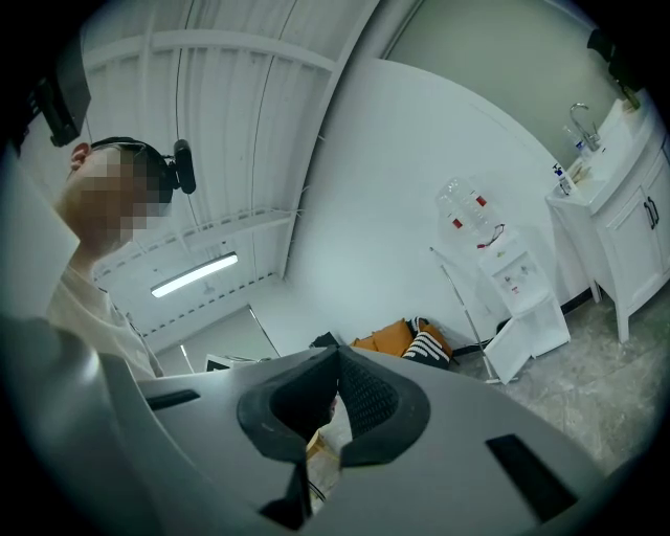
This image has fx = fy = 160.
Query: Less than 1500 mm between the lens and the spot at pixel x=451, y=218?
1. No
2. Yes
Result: 2
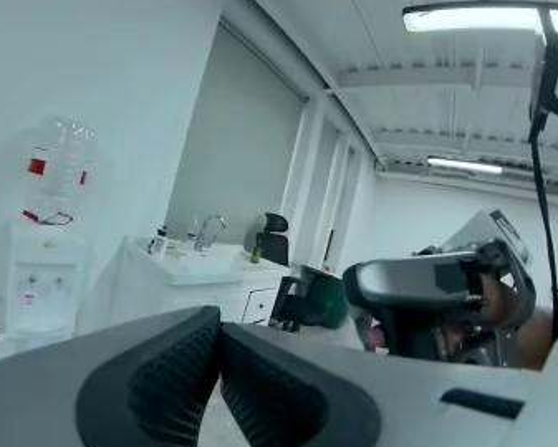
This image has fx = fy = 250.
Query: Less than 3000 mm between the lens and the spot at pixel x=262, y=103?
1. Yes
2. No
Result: 1
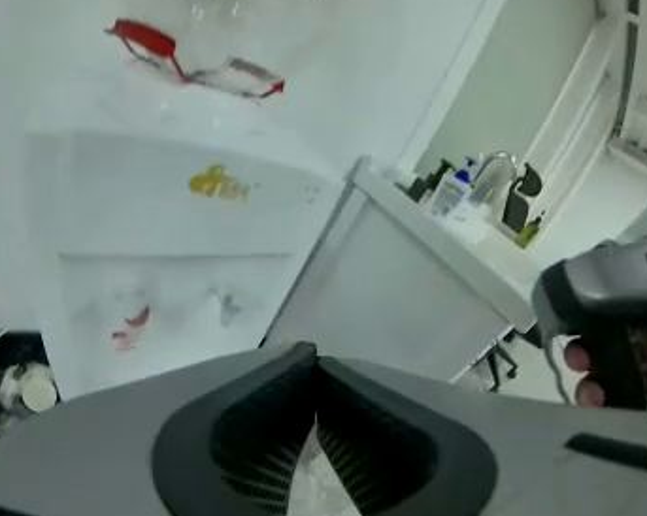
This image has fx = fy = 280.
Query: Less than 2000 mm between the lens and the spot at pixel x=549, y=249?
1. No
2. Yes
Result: 1
